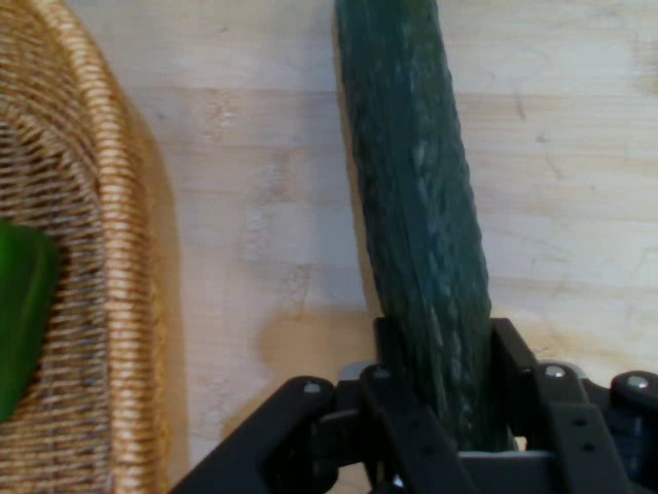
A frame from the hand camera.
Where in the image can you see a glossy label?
I'd need a view that shows the glossy label, and this one doesn't.
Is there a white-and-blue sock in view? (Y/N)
N
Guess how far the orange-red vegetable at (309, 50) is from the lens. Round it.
I can't spot any orange-red vegetable.
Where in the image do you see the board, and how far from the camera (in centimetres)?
(567, 186), 23 cm
